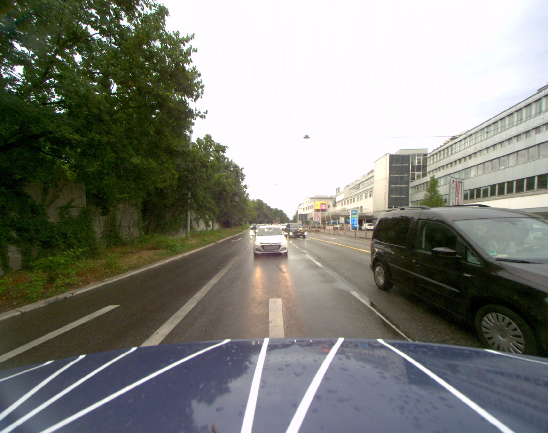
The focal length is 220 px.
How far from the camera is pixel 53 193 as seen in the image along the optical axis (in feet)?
26.3

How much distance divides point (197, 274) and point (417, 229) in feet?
21.8

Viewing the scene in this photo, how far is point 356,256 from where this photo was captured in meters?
10.4

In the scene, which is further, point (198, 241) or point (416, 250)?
point (198, 241)

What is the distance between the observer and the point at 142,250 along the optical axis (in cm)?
1191

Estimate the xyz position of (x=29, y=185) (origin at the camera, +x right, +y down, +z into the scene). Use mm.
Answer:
(-7468, -940, 6562)

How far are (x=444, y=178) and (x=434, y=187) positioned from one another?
5976mm

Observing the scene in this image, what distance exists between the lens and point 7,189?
6589 millimetres

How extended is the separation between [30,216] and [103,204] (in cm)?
299

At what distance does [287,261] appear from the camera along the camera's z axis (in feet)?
32.0

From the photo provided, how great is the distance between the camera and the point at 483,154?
39.2 meters

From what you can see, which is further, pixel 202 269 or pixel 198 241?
pixel 198 241

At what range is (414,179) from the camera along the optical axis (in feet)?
179

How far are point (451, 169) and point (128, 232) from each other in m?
49.3

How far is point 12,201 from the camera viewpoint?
6.90 m

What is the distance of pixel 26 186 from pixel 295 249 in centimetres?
1212

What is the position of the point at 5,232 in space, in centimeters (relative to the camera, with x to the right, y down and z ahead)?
(-868, 50, 682)

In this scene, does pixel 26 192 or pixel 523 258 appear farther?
pixel 26 192

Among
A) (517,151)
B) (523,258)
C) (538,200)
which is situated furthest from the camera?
(517,151)

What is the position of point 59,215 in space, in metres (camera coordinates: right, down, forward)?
(-8.11, -0.04, 8.08)

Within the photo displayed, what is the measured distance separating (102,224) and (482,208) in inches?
1763

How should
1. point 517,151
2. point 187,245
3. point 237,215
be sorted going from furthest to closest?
point 237,215 > point 517,151 > point 187,245

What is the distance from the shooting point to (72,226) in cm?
814
